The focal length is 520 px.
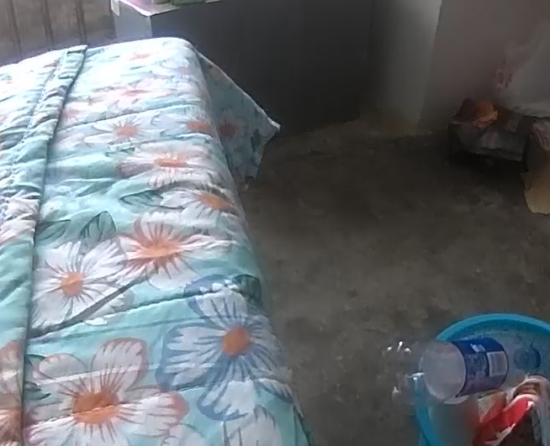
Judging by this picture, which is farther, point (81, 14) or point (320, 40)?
point (81, 14)

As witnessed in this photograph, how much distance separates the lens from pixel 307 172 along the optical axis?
120.9cm

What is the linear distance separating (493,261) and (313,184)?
0.43 m

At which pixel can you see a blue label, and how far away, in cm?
(475, 369), 49.2 cm

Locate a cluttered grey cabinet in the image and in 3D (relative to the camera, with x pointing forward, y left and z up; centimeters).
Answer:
(258,24), at (109.1, 4.8, 44.2)

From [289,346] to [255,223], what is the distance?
0.32m

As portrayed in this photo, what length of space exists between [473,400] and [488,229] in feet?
2.04

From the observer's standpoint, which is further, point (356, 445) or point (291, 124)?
point (291, 124)

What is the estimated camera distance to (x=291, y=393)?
218 mm

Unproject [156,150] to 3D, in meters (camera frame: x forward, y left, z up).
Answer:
(0.360, 0.083, 0.053)

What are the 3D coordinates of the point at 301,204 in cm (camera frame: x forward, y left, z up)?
(111.2, -5.6, 4.0)

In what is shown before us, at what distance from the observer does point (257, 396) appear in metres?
0.21

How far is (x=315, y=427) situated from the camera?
27.58 inches

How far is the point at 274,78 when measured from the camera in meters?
1.20

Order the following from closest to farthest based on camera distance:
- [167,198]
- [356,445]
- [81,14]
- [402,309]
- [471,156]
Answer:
[167,198] → [356,445] → [402,309] → [471,156] → [81,14]

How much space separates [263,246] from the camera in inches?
39.75

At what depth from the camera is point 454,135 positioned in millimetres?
1204

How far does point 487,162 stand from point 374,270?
46.2 cm

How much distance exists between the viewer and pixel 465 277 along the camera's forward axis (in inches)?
36.51
